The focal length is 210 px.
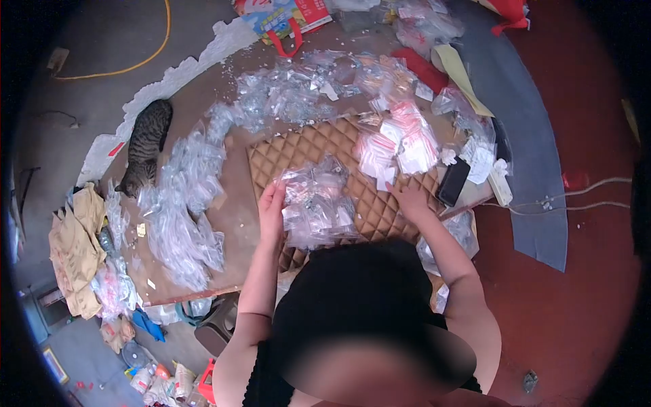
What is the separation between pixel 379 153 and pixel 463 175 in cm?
28.8

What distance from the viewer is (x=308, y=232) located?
57.5cm

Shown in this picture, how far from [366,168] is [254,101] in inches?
16.76

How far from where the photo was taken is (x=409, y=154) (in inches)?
23.03

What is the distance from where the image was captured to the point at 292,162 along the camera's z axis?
0.62m

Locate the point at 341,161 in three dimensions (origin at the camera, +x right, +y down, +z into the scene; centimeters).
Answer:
(3.7, -13.6, 60.4)

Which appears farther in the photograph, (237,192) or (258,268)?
(237,192)

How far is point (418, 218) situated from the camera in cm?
47.5

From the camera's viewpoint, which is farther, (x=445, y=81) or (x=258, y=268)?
(x=445, y=81)

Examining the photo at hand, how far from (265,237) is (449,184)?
1.829 ft

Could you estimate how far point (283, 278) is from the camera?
27.52 inches

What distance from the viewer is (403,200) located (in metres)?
0.53

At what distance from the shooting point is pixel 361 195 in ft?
2.03

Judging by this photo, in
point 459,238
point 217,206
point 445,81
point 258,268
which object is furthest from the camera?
point 459,238

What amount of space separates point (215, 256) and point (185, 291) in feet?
1.06

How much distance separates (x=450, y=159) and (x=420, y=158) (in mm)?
105

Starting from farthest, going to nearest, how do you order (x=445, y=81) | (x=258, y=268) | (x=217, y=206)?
(x=217, y=206), (x=445, y=81), (x=258, y=268)

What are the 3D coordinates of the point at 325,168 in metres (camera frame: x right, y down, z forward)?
(-0.010, -0.110, 0.571)

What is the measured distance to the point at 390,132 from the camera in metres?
0.58

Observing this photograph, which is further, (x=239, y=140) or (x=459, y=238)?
(x=459, y=238)

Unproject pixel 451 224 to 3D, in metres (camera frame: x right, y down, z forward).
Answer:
(0.544, 0.070, 0.817)

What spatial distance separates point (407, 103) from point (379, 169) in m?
0.23

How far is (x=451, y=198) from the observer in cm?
58.9
